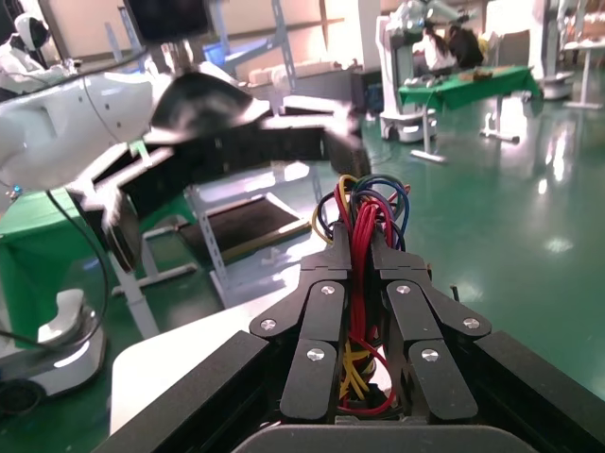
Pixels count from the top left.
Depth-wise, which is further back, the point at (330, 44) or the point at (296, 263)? The point at (330, 44), I'd say.
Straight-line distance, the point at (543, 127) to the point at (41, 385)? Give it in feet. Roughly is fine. Close to 16 feet.
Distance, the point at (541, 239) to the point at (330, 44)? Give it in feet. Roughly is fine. About 18 feet, straight-line.
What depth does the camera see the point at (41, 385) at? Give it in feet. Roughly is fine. Roughly 6 feet.
